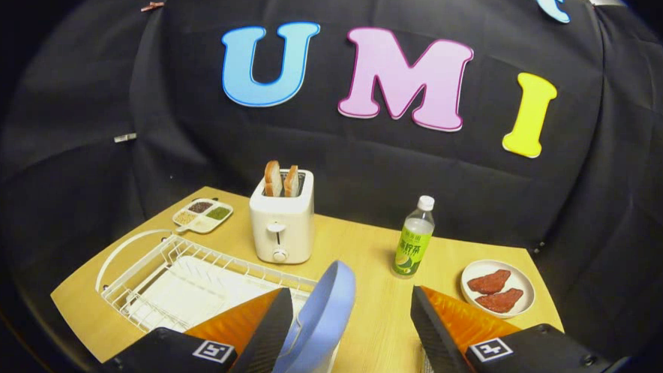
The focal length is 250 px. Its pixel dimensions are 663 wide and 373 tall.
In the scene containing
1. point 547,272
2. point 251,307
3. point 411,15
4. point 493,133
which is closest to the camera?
point 251,307

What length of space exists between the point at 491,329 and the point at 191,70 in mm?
964

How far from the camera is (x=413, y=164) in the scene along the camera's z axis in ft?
2.154

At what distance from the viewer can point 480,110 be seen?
55.5 cm

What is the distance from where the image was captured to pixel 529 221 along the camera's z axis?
66.9 centimetres

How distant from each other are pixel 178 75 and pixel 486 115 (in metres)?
1.013

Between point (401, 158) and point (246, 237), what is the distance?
1.570 feet

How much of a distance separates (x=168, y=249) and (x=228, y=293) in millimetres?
211

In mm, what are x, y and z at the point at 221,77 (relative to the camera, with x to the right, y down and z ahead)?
(-355, -391, 649)

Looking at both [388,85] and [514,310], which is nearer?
[514,310]

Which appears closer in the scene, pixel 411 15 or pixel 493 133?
pixel 411 15

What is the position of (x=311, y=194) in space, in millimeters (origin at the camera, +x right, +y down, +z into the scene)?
(-42, 18, 508)

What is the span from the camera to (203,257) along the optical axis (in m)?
0.475

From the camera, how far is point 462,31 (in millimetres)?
467

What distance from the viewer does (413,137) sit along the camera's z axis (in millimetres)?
625

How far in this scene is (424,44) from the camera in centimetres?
51.0

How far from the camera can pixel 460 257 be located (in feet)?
1.799

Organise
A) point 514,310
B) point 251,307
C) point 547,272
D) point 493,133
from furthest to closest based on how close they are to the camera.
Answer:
point 547,272 → point 493,133 → point 514,310 → point 251,307

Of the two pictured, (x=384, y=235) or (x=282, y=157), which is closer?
(x=384, y=235)

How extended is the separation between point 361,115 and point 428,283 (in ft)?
1.649

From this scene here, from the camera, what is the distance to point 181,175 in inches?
33.52

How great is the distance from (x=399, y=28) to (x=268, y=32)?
1.208 feet

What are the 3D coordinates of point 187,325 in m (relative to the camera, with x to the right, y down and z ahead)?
(-0.263, 0.272, 0.306)
